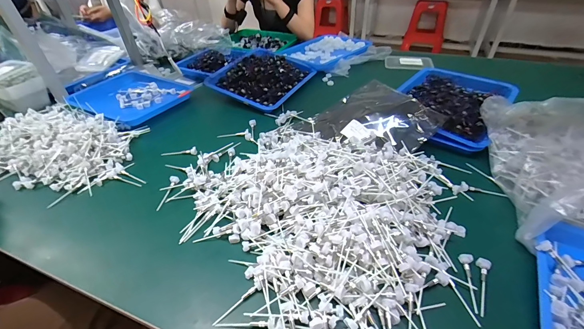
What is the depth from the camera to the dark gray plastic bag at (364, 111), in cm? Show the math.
Edge pixels: (294, 123), (425, 141)
Actual size across the line of sight: about 33.8 cm
Apparent size = sqrt((425 - 294)^2 + (141 - 123)^2) = 132 px
Focal length: about 280 px
Depth = focal length * actual size / apparent size = 280 * 33.8 / 132 = 71.7 cm
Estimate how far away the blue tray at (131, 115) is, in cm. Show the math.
Edge pixels: (66, 101), (191, 88)
Actual size across the line of sight: about 41.2 cm
Apparent size = sqrt((191 - 66)^2 + (101 - 88)^2) = 126 px
Depth = focal length * actual size / apparent size = 280 * 41.2 / 126 = 91.6 cm
